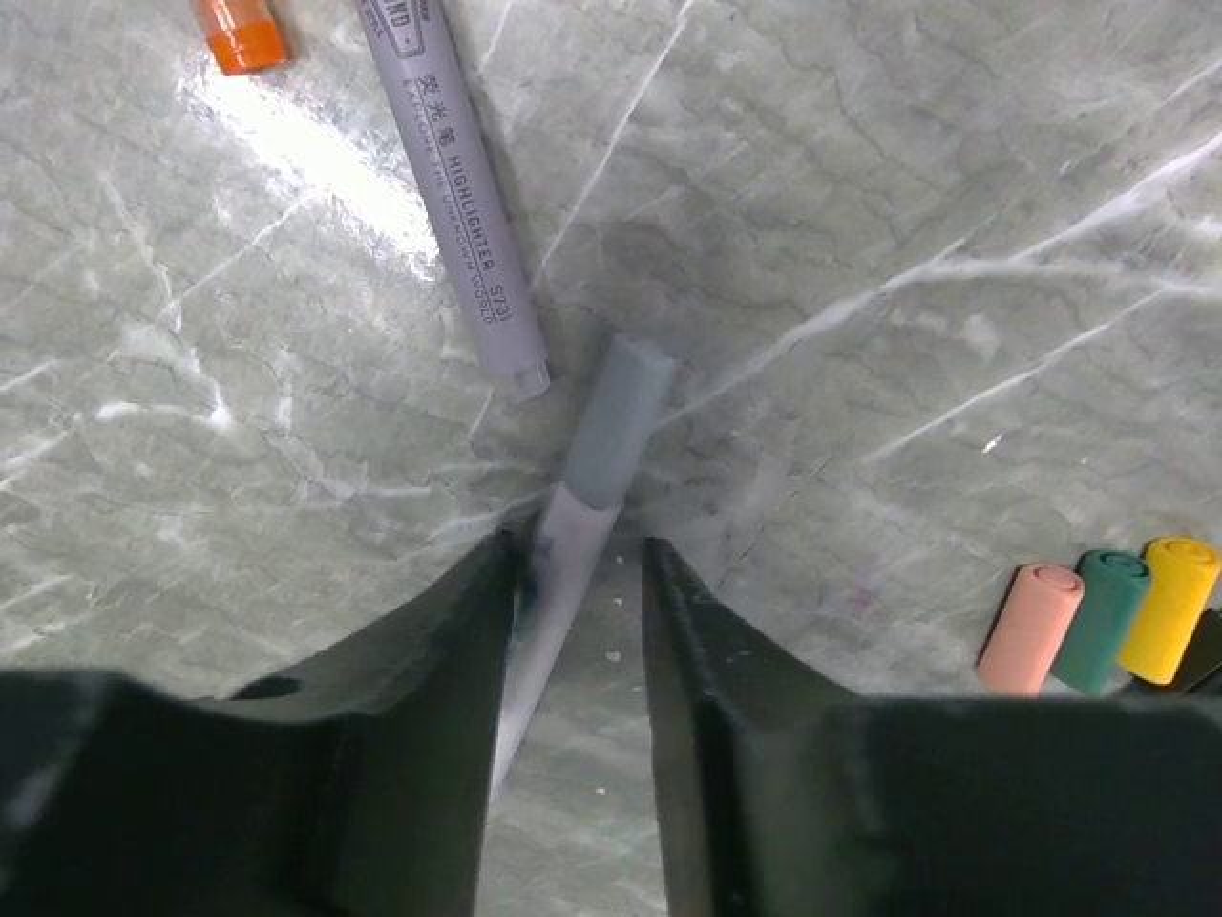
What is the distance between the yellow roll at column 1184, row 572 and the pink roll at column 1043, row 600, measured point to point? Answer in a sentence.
The Euclidean distance from the yellow roll at column 1184, row 572 to the pink roll at column 1043, row 600 measures 1 inch.
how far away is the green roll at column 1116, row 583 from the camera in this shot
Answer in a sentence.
The distance between the lens and the green roll at column 1116, row 583 is 6 inches.
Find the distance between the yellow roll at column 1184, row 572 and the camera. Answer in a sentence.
The distance from the camera to the yellow roll at column 1184, row 572 is 6 inches.
